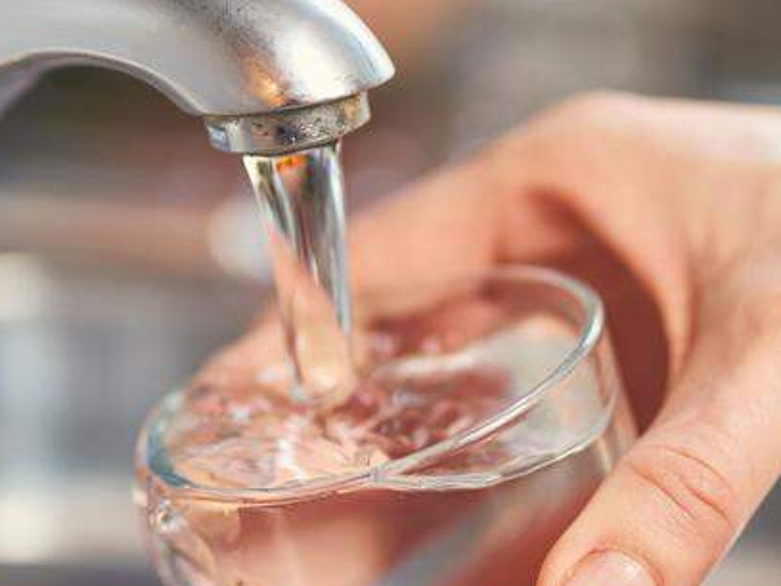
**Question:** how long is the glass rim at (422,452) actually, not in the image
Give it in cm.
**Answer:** 7.0 centimeters

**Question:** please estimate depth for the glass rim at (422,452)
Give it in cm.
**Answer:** 49.1 centimeters

